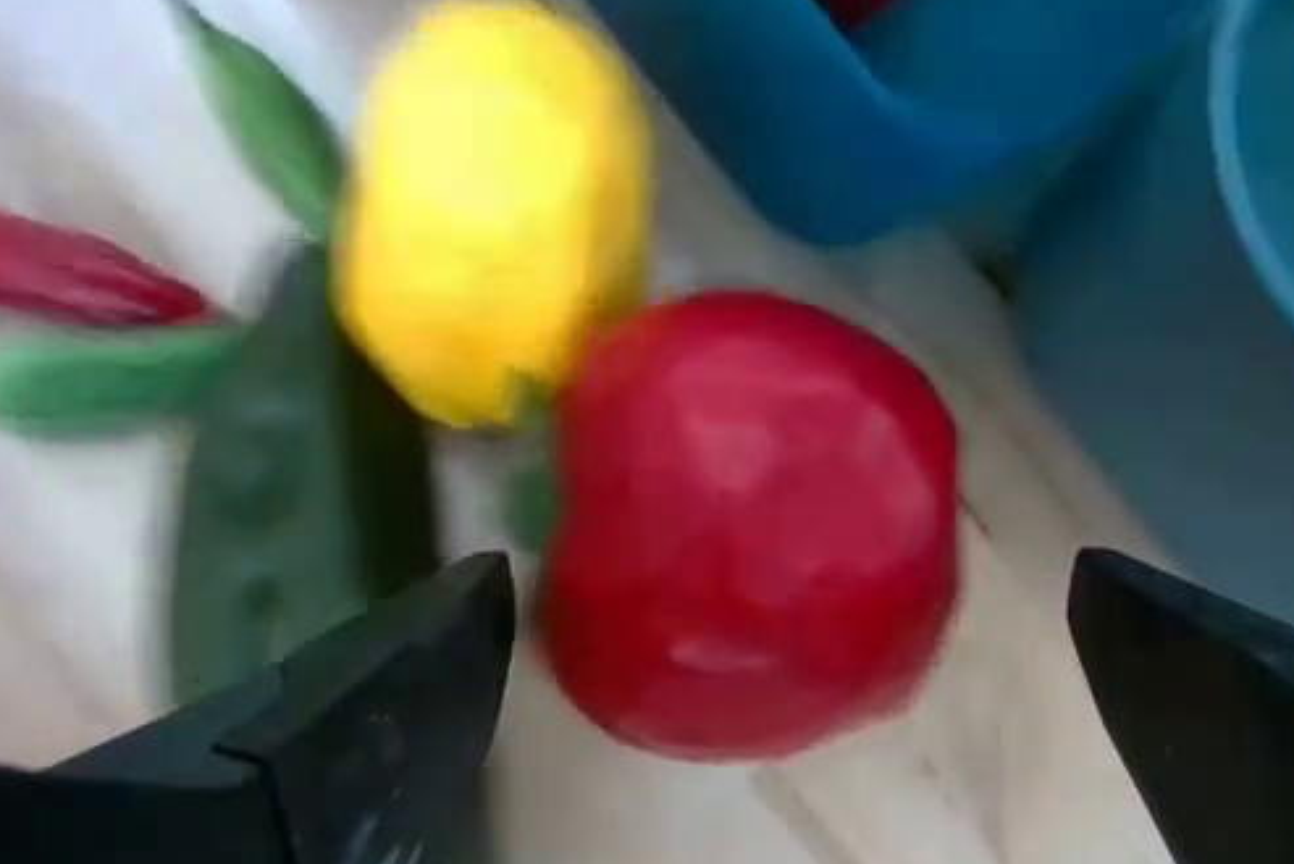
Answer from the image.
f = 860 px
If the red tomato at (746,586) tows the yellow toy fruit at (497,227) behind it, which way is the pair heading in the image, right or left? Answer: right
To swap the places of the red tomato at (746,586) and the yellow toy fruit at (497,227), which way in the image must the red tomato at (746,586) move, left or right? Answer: left
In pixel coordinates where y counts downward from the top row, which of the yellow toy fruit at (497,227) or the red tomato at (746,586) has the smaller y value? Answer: the yellow toy fruit
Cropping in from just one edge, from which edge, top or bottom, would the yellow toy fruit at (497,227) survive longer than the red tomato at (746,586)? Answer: bottom
